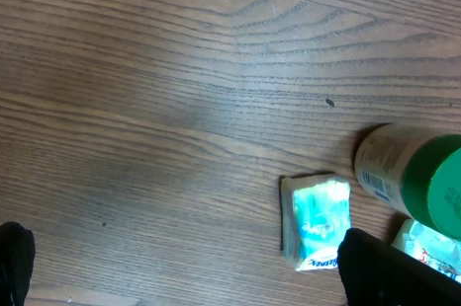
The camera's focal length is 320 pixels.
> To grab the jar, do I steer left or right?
Hmm, right.
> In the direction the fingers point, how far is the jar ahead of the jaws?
Around 97 millimeters to go.
